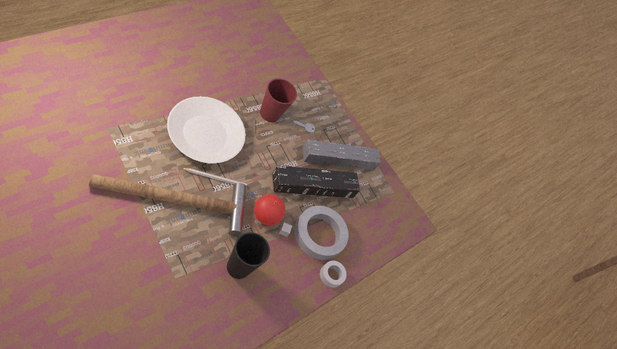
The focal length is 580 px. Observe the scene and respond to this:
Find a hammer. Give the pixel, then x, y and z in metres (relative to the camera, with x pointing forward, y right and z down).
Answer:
[180, 198], at (1.143, -0.252, 0.047)

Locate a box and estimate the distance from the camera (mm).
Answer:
(340,155), 1330 mm

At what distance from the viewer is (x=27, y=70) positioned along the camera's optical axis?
118.3 centimetres

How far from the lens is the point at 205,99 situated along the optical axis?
4.212ft

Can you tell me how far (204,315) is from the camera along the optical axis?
3.522 feet

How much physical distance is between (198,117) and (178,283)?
1.253ft

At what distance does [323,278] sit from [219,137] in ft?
1.25

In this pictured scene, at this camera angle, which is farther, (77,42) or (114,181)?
(77,42)

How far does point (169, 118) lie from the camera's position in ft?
4.02

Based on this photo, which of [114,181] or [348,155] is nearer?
[114,181]

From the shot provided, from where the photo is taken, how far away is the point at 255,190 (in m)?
1.24

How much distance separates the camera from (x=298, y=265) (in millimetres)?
1195

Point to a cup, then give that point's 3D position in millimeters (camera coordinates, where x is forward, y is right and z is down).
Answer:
(249, 253), at (1133, -116, 154)

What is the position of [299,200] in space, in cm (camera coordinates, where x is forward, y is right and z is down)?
(127.2, -2.0, 5.7)

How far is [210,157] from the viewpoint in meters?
1.23

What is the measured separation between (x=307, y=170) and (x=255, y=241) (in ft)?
0.79

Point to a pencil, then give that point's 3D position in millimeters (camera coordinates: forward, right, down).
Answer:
(212, 176), at (1212, -200, 4)

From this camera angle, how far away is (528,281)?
2.23 metres

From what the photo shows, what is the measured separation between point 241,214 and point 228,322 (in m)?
0.22

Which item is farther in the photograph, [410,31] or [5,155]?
[410,31]

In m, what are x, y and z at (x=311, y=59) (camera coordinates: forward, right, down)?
(1.495, 0.007, -0.295)
